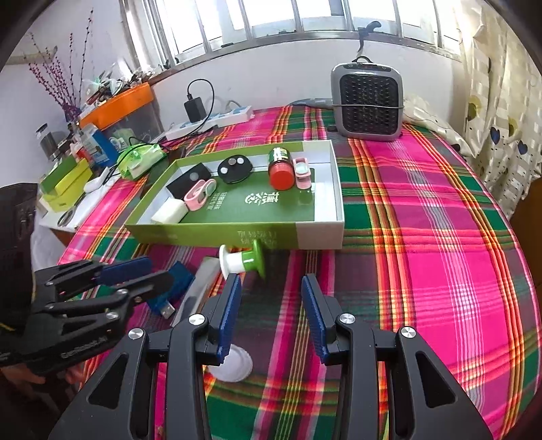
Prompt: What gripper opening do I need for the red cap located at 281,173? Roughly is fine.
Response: Just about 3 centimeters.

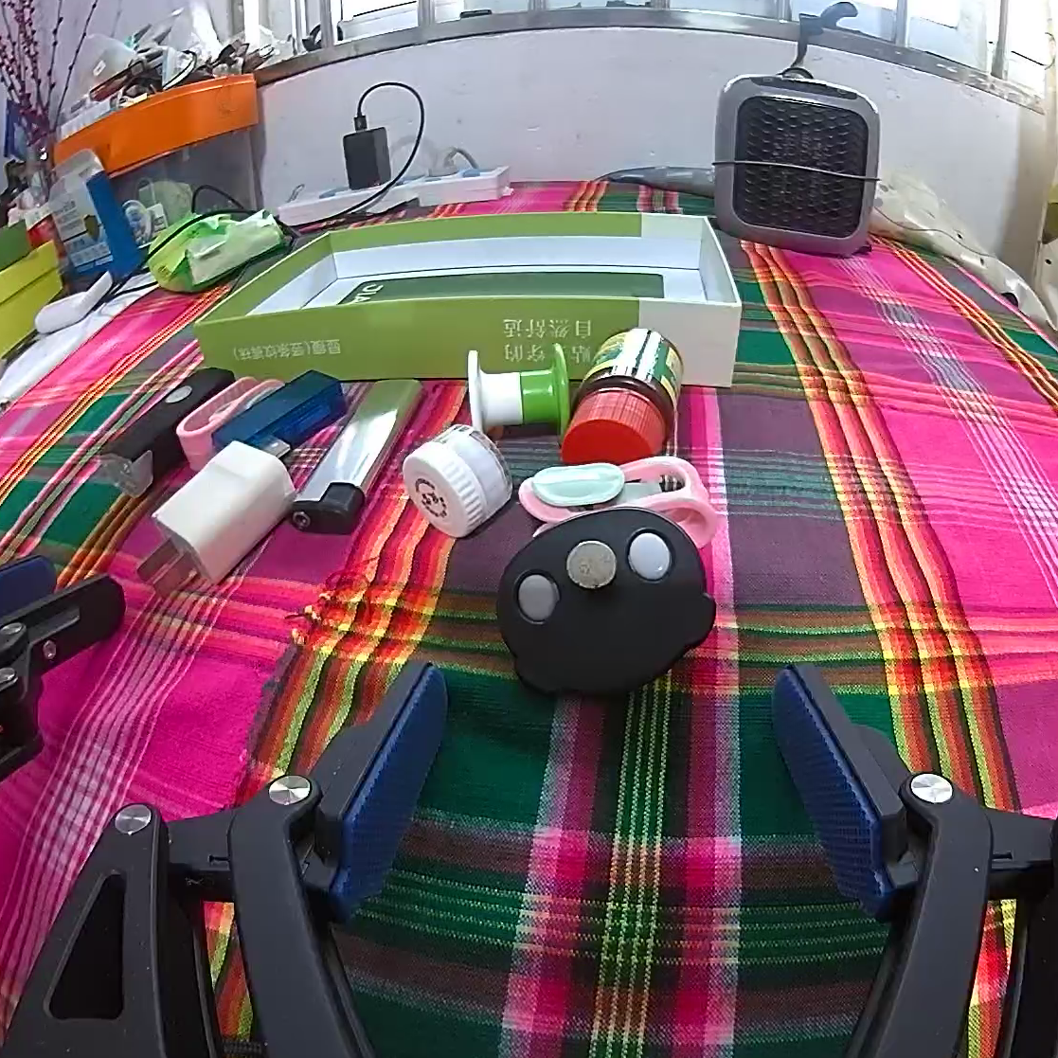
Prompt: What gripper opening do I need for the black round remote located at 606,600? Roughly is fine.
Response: Just about 4 centimeters.

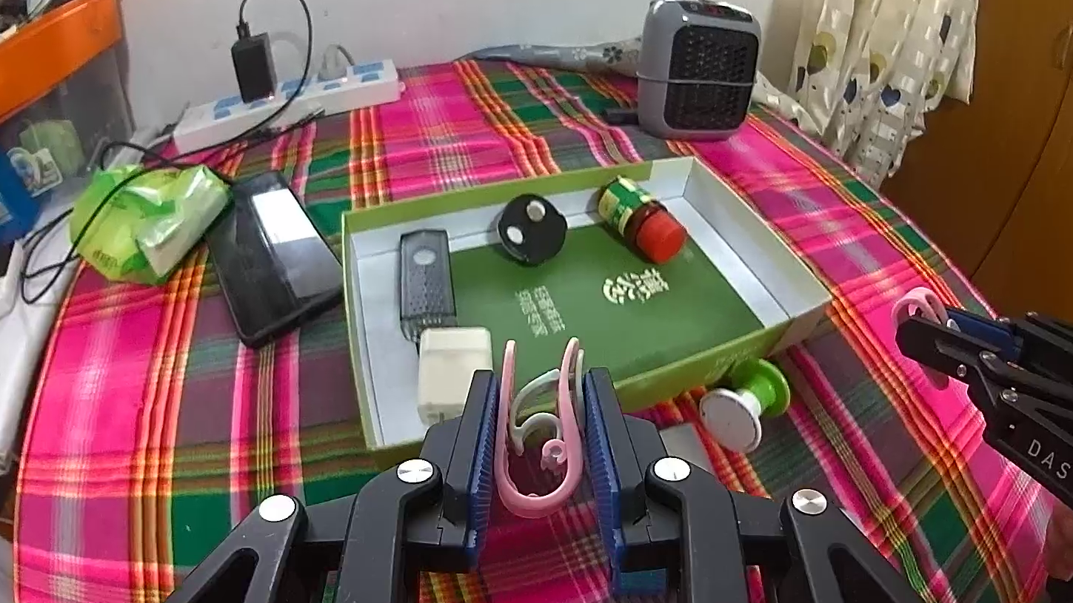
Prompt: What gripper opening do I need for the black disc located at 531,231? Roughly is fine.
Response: Just about 4 centimeters.

